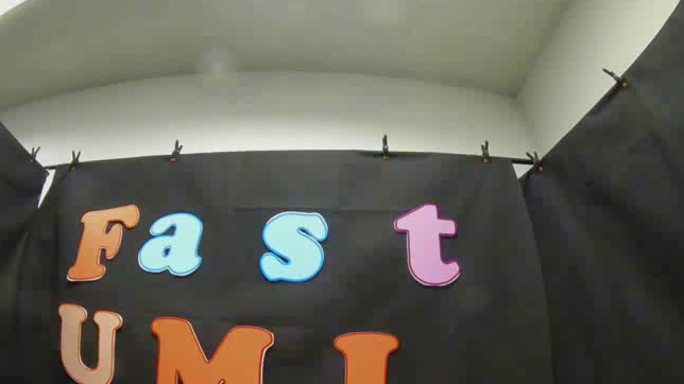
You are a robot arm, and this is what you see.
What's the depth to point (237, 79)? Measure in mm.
2200 millimetres
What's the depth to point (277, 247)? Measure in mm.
896 millimetres
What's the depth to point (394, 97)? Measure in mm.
2204 millimetres
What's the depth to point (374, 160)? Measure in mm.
1116 millimetres
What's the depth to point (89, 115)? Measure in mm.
1966 millimetres
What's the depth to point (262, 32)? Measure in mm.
1967 millimetres
